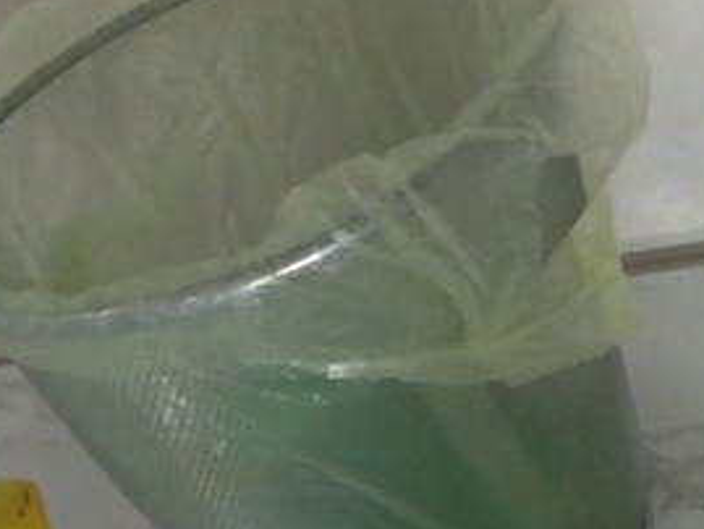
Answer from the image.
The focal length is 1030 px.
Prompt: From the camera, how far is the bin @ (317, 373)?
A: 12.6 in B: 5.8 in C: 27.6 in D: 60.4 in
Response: A: 12.6 in

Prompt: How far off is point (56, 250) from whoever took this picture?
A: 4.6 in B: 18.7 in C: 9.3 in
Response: B: 18.7 in

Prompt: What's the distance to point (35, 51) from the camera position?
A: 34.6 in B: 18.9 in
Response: B: 18.9 in

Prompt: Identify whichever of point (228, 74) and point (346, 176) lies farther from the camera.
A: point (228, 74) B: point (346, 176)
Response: A: point (228, 74)

